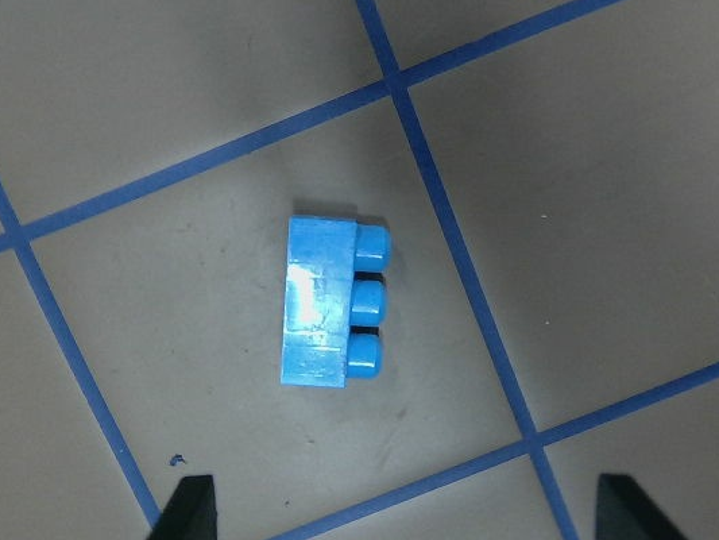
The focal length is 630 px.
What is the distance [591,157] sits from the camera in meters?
0.371

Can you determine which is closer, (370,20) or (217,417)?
(370,20)

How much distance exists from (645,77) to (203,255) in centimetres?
28.1

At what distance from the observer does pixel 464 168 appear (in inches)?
14.55

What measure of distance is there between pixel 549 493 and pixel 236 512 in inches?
7.88

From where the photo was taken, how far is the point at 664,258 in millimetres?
382

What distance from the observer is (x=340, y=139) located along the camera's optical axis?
365 mm

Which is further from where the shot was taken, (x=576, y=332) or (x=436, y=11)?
(x=576, y=332)

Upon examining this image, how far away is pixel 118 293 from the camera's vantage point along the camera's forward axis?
0.375m

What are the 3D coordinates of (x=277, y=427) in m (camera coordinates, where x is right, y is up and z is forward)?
(-0.051, -0.098, 0.391)

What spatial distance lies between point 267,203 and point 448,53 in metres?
0.136

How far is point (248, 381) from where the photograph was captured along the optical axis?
0.386 metres

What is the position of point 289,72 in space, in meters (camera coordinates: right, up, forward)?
(-0.040, 0.114, 0.358)

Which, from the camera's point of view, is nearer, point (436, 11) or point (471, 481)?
point (436, 11)

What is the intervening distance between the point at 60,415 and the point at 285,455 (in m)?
0.140

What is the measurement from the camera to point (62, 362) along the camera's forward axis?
0.381 meters

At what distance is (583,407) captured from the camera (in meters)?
0.395

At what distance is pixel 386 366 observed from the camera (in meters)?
0.387

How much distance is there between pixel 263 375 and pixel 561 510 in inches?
8.30

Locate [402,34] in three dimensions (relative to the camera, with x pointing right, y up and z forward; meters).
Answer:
(0.025, 0.135, 0.357)

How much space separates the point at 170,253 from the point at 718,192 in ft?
1.086
